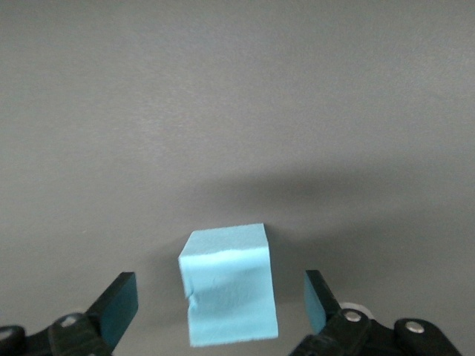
Q: displacement to the blue block at pixel (228, 293), fingertip origin, gripper axes
I need it in centimetres. Reply in plain English.
A: 0.4 centimeters to the right, 0.6 centimeters down and 0.8 centimeters forward from the fingertips.
